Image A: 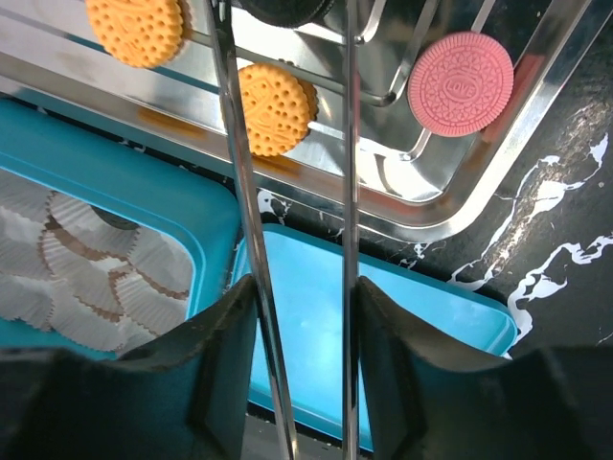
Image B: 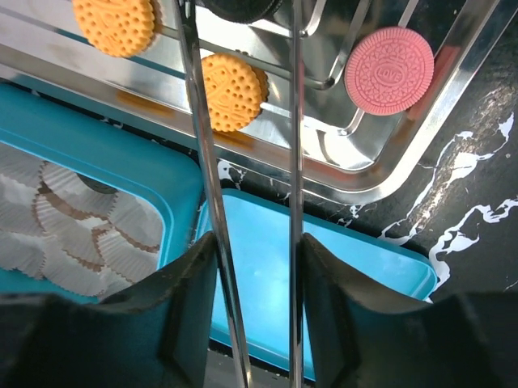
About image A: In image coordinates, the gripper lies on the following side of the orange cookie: right.
